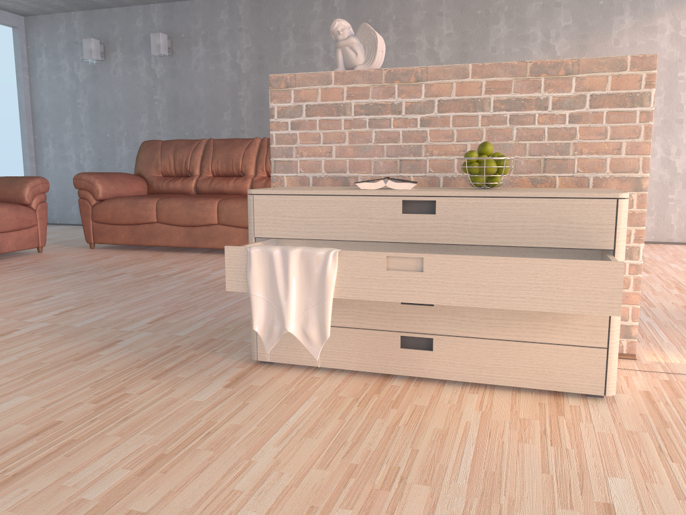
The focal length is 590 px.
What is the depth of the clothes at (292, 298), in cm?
178.5
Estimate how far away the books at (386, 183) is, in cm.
202.8
